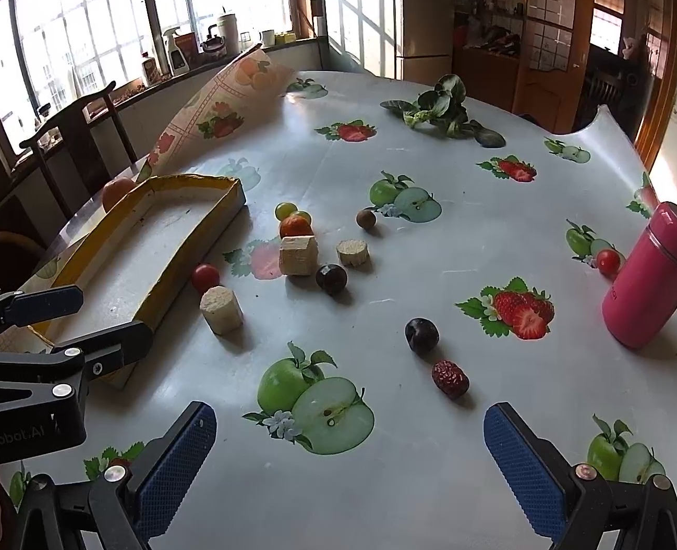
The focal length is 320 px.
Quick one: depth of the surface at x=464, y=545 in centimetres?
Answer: approximately 13.0 centimeters
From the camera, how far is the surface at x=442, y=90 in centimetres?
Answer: approximately 49.6 centimeters
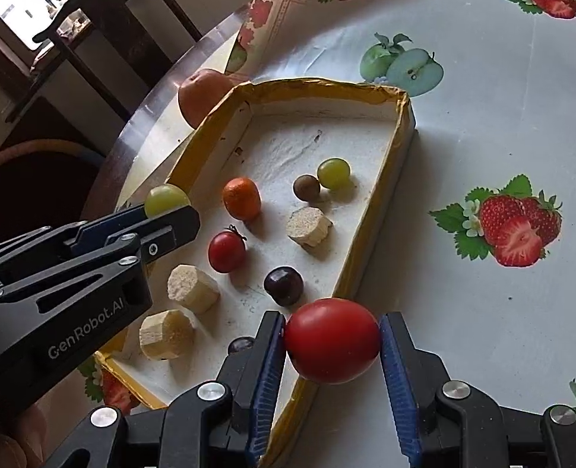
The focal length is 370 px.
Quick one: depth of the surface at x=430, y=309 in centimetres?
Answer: approximately 22.0 centimeters
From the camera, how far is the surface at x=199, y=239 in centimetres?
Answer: approximately 33.8 centimeters
